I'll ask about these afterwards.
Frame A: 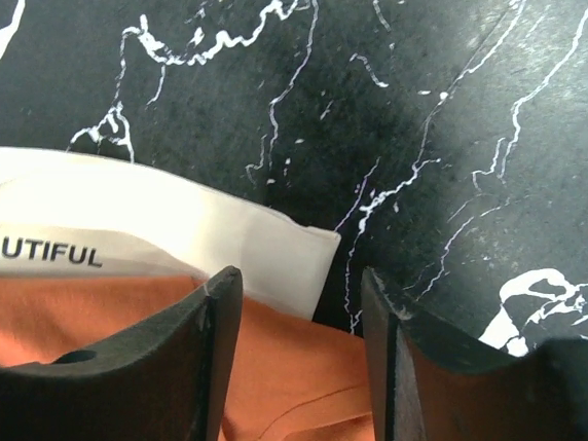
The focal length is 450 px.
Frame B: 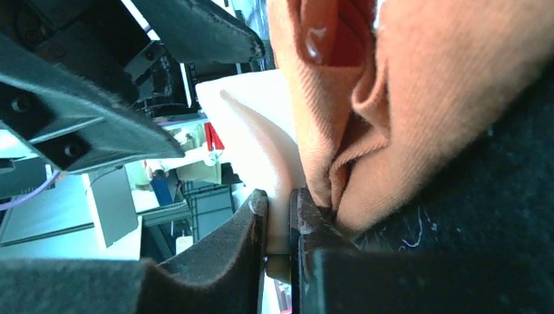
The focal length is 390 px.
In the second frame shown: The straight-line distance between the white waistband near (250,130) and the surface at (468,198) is 8.6 cm.
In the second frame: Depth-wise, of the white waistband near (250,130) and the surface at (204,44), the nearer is the white waistband near (250,130).
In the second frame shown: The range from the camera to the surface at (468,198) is 8.6 cm.
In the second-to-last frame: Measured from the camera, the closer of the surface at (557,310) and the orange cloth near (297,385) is the surface at (557,310).
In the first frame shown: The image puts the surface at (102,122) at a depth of 15.5 cm.
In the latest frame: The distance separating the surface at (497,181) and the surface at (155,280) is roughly 6.8 cm.
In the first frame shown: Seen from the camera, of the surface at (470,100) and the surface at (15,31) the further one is the surface at (15,31).
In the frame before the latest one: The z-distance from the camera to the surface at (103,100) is 15.2 cm.
